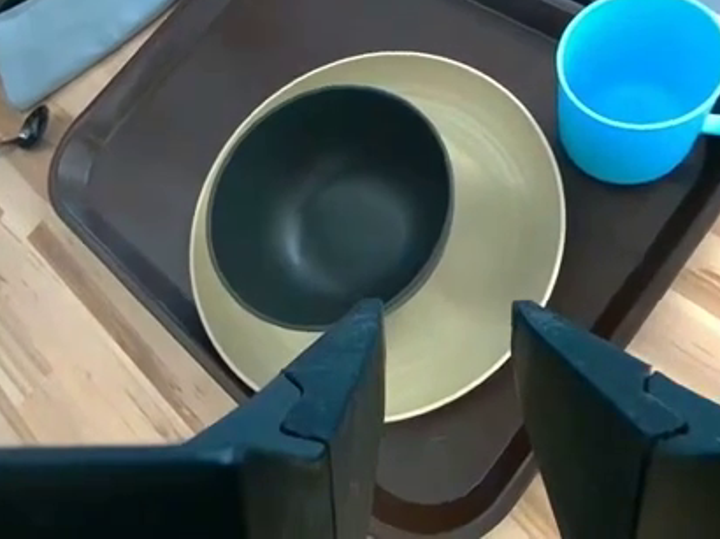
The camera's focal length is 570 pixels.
Q1. If the camera turned toward the beige plate at (503, 251) and badly overshot, from which edge of the view would the beige plate at (503, 251) leave, left or right?
A1. left

Q2. Sharing only one half of the picture, left or right, which half would mostly leave out the beige plate at (503, 251)?
A2. left

